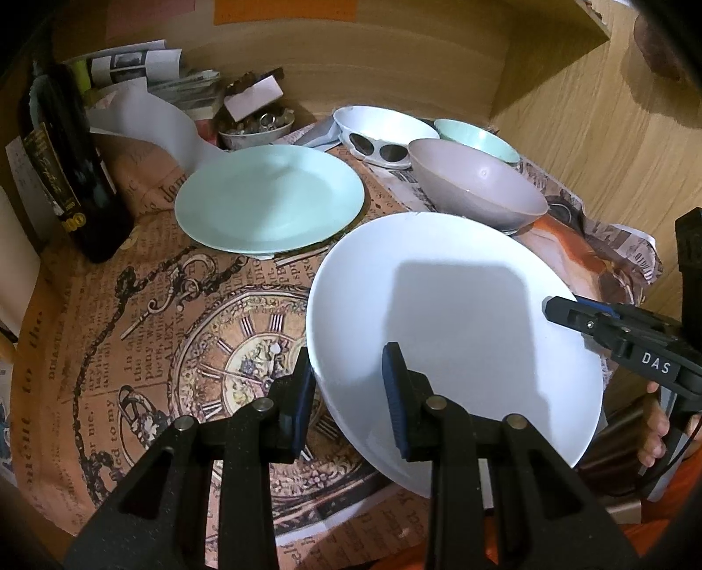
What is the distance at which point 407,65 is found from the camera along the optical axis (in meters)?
0.328

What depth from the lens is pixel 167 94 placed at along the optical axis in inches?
7.00

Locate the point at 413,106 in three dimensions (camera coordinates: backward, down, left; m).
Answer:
(-0.393, -0.310, -0.113)

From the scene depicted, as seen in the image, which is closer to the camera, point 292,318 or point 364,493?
point 364,493

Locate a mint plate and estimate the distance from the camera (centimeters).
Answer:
(268, 197), 24.4 centimeters

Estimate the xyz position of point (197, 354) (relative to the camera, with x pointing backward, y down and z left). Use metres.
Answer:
(-0.139, 0.043, 0.092)

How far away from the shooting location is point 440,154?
0.882 ft

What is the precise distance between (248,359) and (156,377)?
0.062 meters

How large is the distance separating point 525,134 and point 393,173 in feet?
1.013

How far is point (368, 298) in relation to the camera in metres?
0.149

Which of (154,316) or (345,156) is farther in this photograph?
(345,156)

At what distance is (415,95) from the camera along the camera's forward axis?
0.375 m

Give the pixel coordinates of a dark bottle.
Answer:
(65, 175)

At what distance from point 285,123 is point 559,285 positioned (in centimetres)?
35.0

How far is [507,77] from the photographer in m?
0.338

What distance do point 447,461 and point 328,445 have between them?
8.2cm

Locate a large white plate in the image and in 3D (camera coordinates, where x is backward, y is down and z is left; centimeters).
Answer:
(456, 316), at (-16.0, 2.1, -6.8)

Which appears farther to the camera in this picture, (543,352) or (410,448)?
(543,352)

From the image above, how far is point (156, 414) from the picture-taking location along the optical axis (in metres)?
0.110

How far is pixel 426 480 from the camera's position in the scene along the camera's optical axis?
0.248ft
